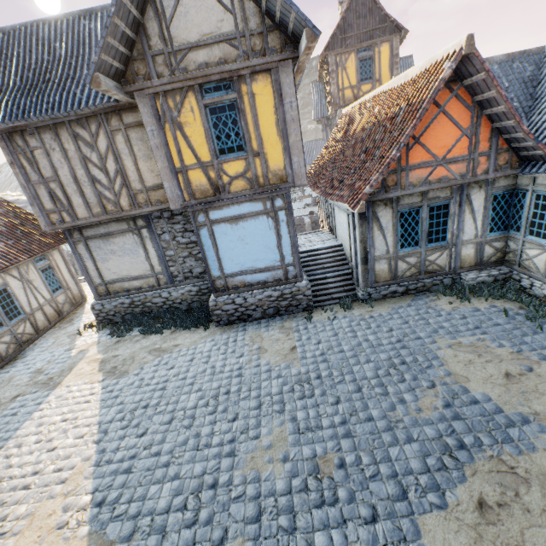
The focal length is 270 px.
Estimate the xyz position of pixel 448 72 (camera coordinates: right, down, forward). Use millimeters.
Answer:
(3642, -4174, 5672)

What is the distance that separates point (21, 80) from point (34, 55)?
3.17ft

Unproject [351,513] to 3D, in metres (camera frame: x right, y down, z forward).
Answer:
(1.13, 3.48, 3.96)

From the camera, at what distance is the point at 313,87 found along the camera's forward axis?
22.7m

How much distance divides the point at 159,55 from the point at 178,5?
3.67 ft

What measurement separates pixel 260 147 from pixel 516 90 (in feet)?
25.4

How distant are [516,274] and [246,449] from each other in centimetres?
910

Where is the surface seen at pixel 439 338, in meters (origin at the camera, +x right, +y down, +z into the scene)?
(4.20, 1.64, 6.88)

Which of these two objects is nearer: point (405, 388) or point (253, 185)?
point (405, 388)

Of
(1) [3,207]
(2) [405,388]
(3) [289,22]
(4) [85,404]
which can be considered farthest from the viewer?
(1) [3,207]

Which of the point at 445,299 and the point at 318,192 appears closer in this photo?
the point at 445,299

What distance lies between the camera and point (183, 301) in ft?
34.9

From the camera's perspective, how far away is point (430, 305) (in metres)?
8.19

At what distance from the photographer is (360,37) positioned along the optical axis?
53.0ft

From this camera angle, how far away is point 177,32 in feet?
21.2

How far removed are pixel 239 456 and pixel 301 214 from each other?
804 inches

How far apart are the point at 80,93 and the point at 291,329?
893cm

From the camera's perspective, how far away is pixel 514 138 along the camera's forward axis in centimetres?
670

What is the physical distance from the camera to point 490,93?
6020mm

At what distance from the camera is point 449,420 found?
494 centimetres

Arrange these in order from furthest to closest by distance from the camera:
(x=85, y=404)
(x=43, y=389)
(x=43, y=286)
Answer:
1. (x=43, y=286)
2. (x=43, y=389)
3. (x=85, y=404)

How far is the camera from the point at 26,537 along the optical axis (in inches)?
174

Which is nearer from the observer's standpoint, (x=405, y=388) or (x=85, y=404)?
(x=405, y=388)
